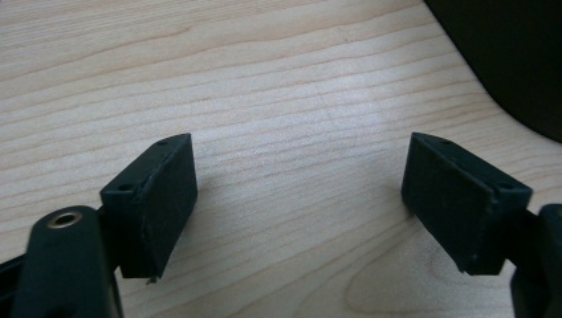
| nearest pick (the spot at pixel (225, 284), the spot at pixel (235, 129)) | the spot at pixel (225, 284) |
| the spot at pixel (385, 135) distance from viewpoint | 4 inches |
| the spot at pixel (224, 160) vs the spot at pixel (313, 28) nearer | the spot at pixel (224, 160) |
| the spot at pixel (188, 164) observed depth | 3 inches |
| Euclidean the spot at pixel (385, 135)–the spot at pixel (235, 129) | 2 inches |
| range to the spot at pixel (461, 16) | 5 inches |
